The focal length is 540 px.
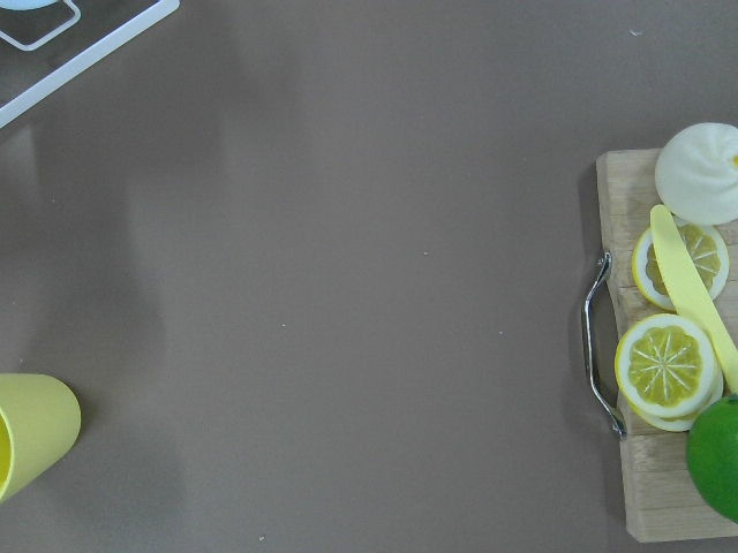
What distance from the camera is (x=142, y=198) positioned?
34.3cm

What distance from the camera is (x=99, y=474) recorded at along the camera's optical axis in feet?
1.095

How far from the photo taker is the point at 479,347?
1.107ft

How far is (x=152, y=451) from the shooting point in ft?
1.098

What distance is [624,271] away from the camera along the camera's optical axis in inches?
12.75

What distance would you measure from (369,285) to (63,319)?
0.195 meters

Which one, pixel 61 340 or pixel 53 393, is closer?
pixel 53 393

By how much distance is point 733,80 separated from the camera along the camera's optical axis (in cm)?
34.7

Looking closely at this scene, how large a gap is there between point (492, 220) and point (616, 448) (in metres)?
0.162

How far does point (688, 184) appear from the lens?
0.981 ft

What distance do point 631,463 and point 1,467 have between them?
13.97 inches

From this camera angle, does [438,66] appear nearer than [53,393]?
No

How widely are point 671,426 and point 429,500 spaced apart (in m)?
0.149

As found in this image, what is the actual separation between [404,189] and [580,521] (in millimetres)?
234

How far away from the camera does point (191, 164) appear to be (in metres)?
0.344

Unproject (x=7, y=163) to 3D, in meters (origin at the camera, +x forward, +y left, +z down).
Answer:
(0.344, 0.234, -0.075)

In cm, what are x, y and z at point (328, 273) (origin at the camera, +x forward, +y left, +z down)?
(34.0, 2.6, -0.4)

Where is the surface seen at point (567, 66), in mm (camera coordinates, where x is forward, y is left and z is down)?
(347, -128, -138)

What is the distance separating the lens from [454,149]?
344 millimetres

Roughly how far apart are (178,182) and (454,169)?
0.177m
